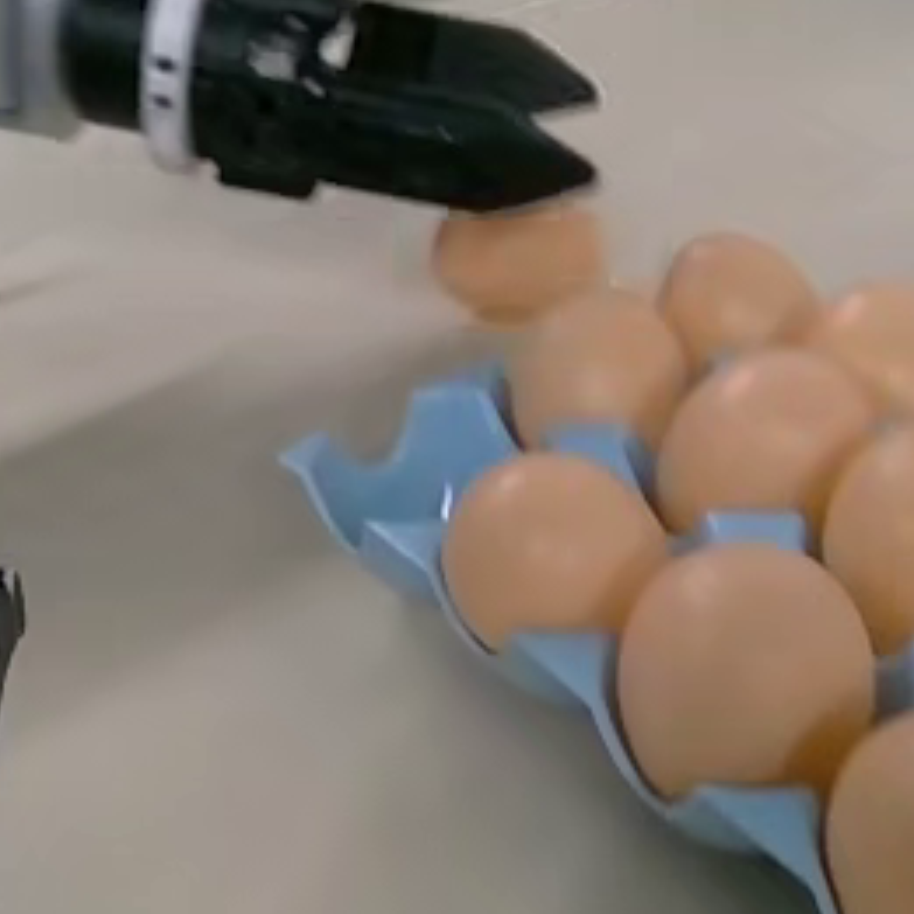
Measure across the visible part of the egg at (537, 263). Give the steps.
Physical span ~ 4.7 cm
Opposite edges: (436, 278), (603, 254)
Apparent span = sqrt((603 - 436)**2 + (278 - 254)**2) = 169 px
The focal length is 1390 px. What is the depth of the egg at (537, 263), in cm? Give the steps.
Distance from the camera = focal length * physical span / apparent span = 1390 * 4.7 / 169 = 38.7 cm
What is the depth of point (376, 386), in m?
0.389
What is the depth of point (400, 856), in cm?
25.1
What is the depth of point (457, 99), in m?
0.345
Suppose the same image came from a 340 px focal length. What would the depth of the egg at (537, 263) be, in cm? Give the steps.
Distance from the camera = focal length * physical span / apparent span = 340 * 4.7 / 169 = 9.5 cm
